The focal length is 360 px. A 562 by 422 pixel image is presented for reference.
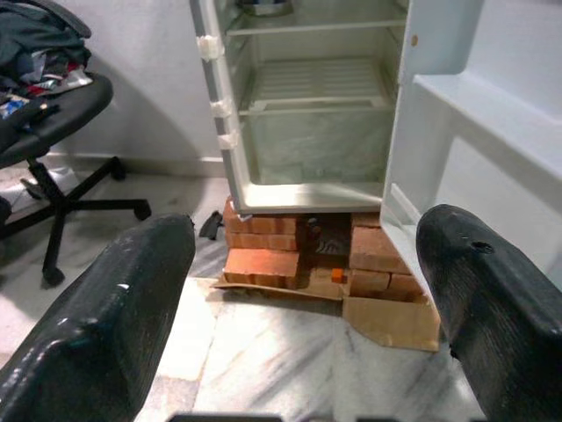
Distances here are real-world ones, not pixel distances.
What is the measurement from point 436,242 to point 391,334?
850mm

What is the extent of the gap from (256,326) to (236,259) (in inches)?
7.57

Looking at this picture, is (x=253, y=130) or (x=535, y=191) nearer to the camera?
(x=535, y=191)

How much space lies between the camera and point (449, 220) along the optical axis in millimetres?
89

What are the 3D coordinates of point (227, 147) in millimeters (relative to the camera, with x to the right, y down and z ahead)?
(-119, -141, 797)

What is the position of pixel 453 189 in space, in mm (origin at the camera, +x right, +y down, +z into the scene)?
(289, -35, 590)

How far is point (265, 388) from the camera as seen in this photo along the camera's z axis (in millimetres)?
803

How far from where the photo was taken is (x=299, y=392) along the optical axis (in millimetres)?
793

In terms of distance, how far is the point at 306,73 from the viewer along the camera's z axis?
2.987 feet

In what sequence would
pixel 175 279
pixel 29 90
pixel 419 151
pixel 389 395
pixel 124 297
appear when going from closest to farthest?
pixel 124 297, pixel 175 279, pixel 419 151, pixel 389 395, pixel 29 90

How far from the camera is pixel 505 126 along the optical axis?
42.7 centimetres

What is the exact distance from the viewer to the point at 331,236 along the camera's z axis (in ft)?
3.654

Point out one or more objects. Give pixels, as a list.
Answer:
- wire shelf (315, 84)

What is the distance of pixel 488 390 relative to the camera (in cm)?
6.9

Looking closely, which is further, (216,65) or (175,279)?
(216,65)

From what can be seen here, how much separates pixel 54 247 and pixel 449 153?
1.133 meters

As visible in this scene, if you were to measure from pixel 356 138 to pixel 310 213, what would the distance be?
0.246m

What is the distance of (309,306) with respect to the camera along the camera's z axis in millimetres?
947
